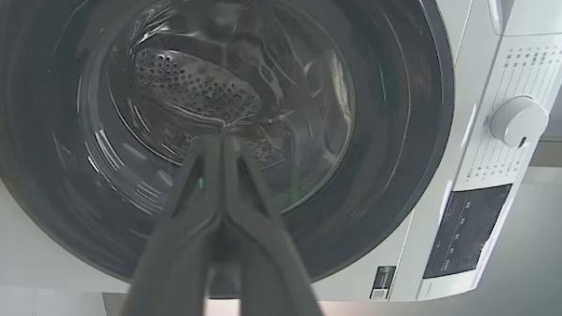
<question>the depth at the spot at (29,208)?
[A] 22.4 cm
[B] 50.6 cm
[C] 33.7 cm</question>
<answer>B</answer>
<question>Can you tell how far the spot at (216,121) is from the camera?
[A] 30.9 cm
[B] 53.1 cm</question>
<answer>B</answer>
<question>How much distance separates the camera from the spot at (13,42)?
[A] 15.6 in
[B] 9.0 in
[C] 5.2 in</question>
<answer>A</answer>
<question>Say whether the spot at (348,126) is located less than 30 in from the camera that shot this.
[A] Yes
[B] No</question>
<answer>A</answer>
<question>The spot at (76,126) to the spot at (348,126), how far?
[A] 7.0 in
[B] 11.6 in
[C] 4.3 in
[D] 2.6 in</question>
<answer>B</answer>
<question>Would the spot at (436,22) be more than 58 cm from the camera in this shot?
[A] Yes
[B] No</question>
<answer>B</answer>
